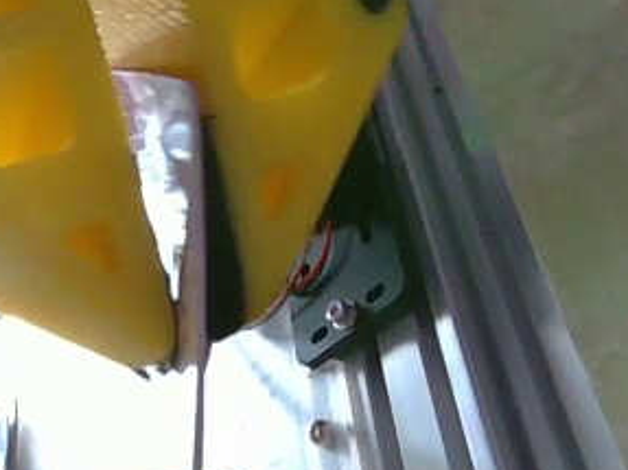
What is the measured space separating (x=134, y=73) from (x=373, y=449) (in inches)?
10.82

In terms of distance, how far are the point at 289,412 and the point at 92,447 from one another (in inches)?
7.76

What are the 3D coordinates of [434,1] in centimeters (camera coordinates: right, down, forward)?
(5.9, -11.7, 43.5)

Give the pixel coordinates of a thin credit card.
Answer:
[158,178]

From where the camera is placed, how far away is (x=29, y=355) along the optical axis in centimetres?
68.9

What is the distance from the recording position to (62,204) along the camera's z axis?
7.4 centimetres

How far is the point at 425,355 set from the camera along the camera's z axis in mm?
349

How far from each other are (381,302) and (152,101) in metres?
0.274

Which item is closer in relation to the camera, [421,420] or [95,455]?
[421,420]

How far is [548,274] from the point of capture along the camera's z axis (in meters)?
0.317

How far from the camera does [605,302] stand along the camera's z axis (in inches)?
11.61

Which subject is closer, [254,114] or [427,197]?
[254,114]

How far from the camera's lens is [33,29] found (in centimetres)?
7.2

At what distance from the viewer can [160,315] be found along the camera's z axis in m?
0.082

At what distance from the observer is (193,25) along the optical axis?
3.20 inches

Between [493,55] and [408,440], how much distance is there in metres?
0.167

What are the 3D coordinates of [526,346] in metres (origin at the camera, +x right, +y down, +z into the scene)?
(0.072, 0.038, 0.314)
